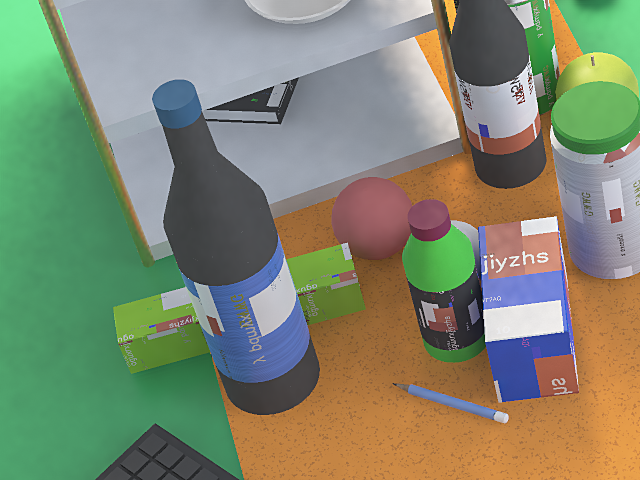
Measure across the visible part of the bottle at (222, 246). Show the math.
True size ≈ 7.4 cm
Edge pixels: (177, 262), (276, 229)
Apparent size = √((276 - 177)² + (262 - 229)²) = 104 px
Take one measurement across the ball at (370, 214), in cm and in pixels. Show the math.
True size ≈ 6.5 cm
Edge pixels: (369, 259), (372, 177)
Apparent size = √((372 - 369)² + (259 - 177)²) = 82 px
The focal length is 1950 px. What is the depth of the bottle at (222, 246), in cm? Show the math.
Depth = focal length · true size / apparent size = 1950 · 7.4 / 104 = 138.8 cm
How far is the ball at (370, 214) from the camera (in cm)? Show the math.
Depth = focal length · true size / apparent size = 1950 · 6.5 / 82 = 154.6 cm
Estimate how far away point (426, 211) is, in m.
1.414
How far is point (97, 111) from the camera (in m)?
1.537
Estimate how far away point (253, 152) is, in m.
1.673
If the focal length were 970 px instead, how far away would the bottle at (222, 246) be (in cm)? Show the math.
Depth = focal length · true size / apparent size = 970 · 7.4 / 104 = 69.0 cm
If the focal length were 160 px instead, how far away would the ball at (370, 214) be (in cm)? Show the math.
Depth = focal length · true size / apparent size = 160 · 6.5 / 82 = 12.7 cm
